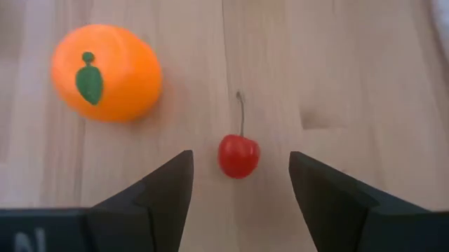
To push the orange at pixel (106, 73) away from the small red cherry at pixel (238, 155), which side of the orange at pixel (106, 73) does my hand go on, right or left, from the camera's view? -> Right
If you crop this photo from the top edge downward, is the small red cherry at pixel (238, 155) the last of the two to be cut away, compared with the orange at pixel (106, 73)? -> Yes
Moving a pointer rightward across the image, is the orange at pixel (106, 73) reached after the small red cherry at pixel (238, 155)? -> No
